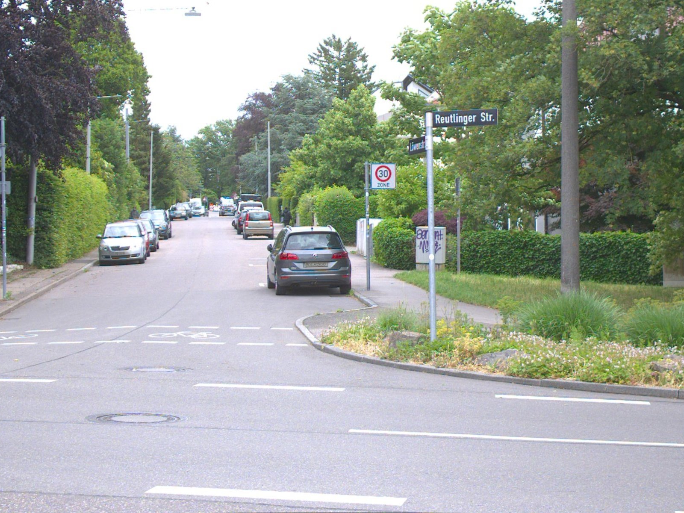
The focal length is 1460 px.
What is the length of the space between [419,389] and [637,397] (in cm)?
221

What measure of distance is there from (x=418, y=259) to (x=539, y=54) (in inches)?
488

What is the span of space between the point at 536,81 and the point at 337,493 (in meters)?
22.4

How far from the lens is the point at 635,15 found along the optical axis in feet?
85.4

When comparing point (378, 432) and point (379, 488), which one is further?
point (378, 432)

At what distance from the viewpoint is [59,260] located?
49089 millimetres

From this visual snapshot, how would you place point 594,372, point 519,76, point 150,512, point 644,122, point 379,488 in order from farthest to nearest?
point 519,76 > point 644,122 > point 594,372 > point 379,488 > point 150,512

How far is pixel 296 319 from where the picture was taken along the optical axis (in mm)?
26124

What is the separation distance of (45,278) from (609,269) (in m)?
16.2

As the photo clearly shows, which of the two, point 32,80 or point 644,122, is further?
point 32,80

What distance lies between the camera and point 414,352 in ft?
58.4

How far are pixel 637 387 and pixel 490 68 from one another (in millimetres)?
18516

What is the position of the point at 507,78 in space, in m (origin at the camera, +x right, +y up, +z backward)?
(3.47, 3.72, -30.76)

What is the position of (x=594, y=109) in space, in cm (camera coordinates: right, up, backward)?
(491, 285, -2852)

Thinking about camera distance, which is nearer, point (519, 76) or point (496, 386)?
point (496, 386)

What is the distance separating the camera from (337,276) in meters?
33.2

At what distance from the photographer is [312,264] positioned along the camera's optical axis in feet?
109

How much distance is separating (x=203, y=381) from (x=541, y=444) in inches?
202

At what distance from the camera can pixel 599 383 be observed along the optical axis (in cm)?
1541

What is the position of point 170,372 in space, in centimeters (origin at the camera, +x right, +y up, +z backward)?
(-190, -128, -1624)

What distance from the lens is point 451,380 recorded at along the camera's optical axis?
53.4 ft

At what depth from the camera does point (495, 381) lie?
1619 centimetres

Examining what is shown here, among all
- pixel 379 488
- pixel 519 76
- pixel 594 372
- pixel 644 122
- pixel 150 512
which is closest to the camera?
pixel 150 512
